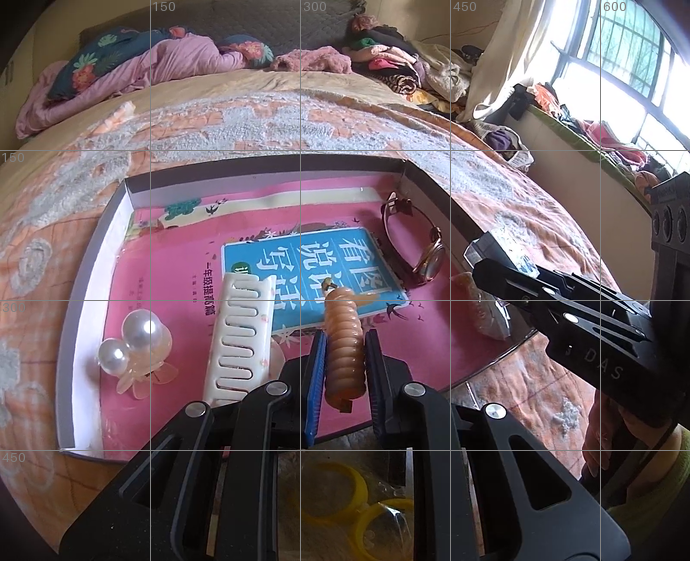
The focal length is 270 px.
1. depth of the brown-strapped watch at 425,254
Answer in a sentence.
Its depth is about 19 cm.
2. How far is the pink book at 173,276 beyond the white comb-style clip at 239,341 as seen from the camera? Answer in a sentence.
The pink book at 173,276 sits 5 cm further back.
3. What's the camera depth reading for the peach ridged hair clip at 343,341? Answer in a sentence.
The peach ridged hair clip at 343,341 sits about 11 cm away.
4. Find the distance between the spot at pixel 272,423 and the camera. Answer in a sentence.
I'd estimate 6 cm.
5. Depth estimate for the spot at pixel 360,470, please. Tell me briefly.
Estimated at 11 cm.
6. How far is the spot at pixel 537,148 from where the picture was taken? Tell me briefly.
Depth: 124 cm.
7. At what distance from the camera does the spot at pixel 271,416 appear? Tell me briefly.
About 6 cm.
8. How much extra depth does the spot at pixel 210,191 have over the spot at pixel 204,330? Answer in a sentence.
The spot at pixel 210,191 is farther by 8 cm.
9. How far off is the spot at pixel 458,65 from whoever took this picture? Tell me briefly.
Estimated at 120 cm.
